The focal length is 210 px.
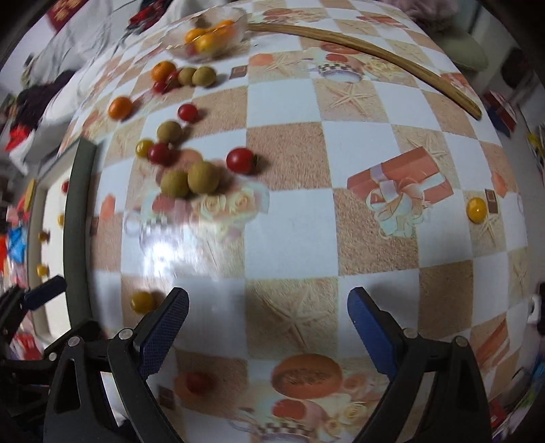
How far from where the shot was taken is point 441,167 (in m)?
0.134

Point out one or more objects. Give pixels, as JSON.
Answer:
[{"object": "yellow tomato", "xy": [477, 210]}, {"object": "long wooden stick", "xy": [368, 51]}]

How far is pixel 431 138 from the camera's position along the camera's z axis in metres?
0.139

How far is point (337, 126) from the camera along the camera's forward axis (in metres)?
0.156

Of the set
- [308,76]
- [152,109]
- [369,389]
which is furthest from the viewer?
[152,109]

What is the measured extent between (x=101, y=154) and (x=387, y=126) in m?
0.346

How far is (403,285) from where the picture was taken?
0.417 feet

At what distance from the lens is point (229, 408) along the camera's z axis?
0.129 meters

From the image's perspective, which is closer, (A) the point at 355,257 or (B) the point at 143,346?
(B) the point at 143,346

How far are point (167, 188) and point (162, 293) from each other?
0.288 feet

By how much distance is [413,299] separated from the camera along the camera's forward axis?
12.4 cm

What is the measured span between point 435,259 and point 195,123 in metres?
0.250

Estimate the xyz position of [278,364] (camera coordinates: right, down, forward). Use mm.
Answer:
(8, 97, 133)

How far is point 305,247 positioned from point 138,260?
0.149m

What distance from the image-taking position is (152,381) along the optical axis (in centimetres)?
14.3

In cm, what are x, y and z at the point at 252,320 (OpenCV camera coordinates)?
(-1.1, 6.4, 14.2)

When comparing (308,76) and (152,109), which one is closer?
(308,76)

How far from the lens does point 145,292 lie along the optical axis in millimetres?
149
